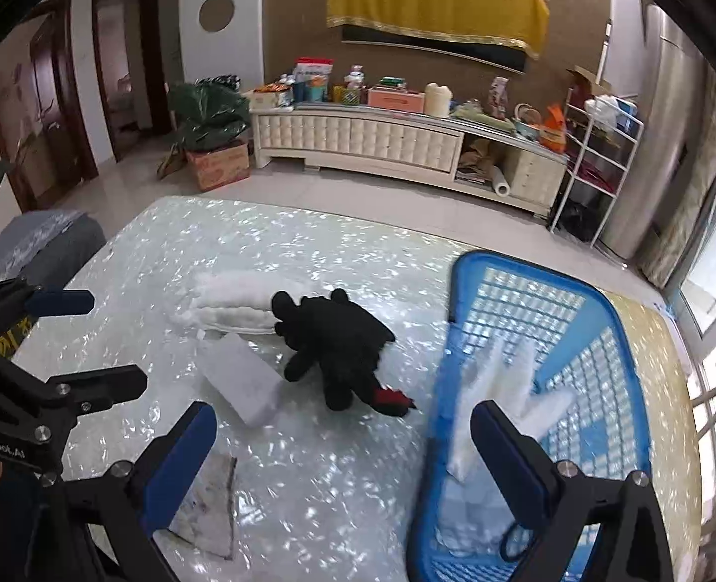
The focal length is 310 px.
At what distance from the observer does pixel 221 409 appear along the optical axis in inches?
10.23

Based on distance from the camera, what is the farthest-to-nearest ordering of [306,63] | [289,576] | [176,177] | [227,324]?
[176,177] → [306,63] → [227,324] → [289,576]

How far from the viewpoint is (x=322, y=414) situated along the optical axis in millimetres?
267

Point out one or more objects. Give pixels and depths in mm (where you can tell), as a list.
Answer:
- black ring (512, 542)
- basket (579, 341): 246 mm
- grey chair (38, 249)
- plush (338, 349): 259 mm

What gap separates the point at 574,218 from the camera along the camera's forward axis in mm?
1362

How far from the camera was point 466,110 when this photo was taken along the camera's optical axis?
4.063 ft

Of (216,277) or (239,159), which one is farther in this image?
(239,159)

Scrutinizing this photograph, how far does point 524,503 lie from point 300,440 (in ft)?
0.737

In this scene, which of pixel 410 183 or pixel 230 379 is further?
pixel 410 183

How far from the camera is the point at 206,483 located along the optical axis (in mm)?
197

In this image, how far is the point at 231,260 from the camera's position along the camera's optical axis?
416mm

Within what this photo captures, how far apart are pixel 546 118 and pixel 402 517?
1872mm

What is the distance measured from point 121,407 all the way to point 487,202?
1.694 meters

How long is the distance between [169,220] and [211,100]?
1.268 m

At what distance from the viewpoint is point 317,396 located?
280 millimetres

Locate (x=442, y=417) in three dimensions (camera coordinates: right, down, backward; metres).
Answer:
(0.044, 0.064, -0.144)

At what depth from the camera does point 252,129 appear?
1480 millimetres

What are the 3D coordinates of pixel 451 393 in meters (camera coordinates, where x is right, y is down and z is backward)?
(0.051, 0.054, -0.153)
